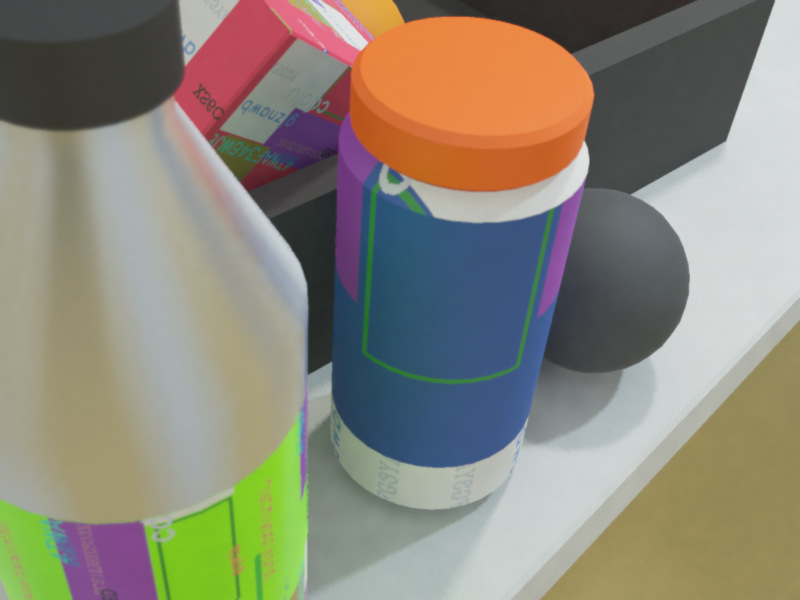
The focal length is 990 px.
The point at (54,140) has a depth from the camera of 13.4 centimetres.
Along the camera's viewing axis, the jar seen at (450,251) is 22.7 centimetres out.
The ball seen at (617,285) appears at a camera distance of 30.6 centimetres.
